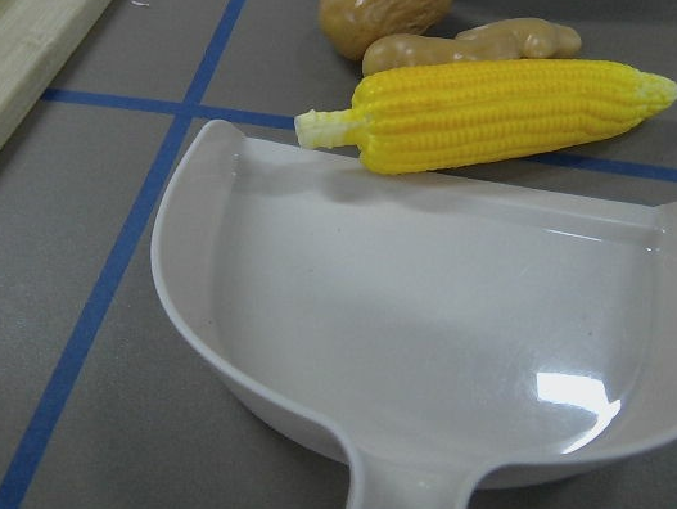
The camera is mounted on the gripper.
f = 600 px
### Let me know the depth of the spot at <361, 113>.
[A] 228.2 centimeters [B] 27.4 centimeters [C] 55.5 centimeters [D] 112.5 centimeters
B

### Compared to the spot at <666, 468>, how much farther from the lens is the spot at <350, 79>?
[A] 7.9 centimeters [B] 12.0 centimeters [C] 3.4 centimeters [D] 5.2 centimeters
B

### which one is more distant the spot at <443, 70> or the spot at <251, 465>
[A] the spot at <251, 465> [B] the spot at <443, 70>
B

